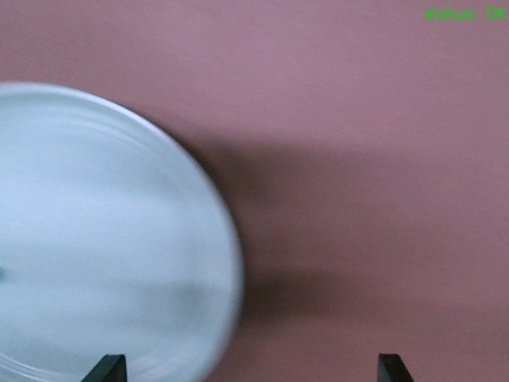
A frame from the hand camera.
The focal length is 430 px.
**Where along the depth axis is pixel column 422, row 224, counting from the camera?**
around 10.0 inches

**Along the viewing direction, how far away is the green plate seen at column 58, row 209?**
around 9.8 inches

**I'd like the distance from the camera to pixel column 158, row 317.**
around 10.2 inches

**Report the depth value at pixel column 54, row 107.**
around 8.9 inches

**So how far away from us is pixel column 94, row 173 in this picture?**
around 9.6 inches

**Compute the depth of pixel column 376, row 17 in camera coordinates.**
around 9.1 inches

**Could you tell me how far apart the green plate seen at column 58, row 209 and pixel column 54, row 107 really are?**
around 2.3 inches

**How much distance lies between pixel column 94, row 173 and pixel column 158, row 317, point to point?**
around 3.7 inches

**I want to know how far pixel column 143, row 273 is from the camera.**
around 10.0 inches

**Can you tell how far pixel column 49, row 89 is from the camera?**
around 8.4 inches

